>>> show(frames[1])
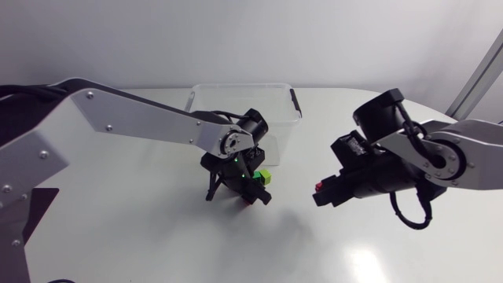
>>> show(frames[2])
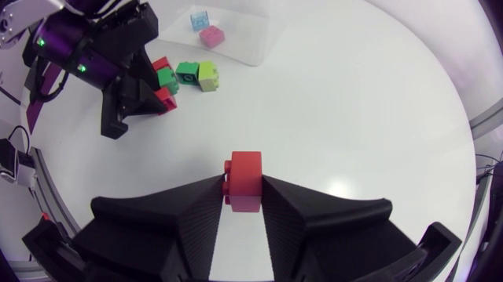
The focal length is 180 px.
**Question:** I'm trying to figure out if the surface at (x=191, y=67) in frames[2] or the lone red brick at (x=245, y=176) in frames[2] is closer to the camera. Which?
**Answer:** lone red brick at (x=245, y=176) in frames[2]

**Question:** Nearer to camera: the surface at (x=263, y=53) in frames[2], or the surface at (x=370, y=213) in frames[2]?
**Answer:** surface at (x=370, y=213) in frames[2]

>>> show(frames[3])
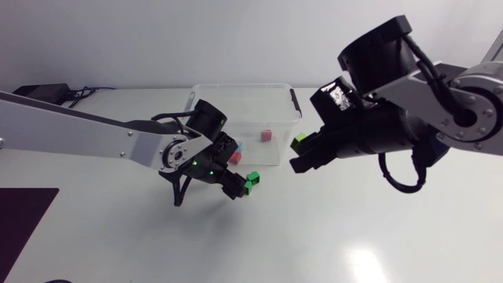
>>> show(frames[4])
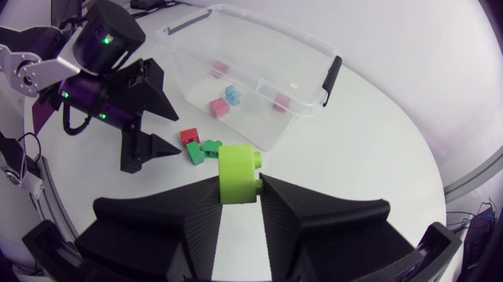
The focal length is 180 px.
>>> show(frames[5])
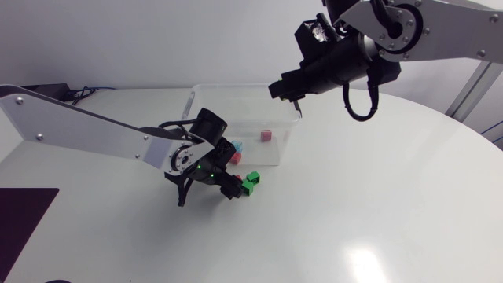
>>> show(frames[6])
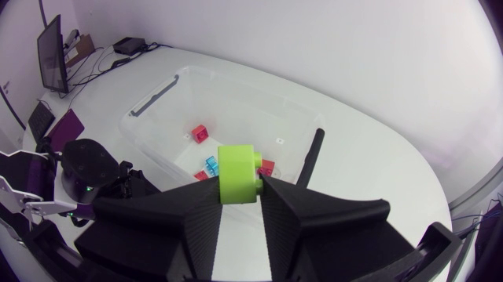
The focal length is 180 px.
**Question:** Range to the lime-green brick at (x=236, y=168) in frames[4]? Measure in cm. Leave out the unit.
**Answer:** 9.6

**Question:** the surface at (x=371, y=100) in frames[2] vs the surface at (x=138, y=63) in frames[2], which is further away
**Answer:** surface at (x=371, y=100) in frames[2]

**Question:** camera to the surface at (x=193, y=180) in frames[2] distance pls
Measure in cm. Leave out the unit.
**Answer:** 20.9

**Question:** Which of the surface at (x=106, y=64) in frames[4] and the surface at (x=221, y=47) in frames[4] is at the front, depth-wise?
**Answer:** surface at (x=106, y=64) in frames[4]

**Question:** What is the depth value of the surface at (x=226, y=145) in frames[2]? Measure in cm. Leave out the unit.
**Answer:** 22.2

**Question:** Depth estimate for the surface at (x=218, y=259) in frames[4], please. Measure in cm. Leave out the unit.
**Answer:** 23.1

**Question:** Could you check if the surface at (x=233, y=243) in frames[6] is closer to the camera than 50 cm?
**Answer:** yes

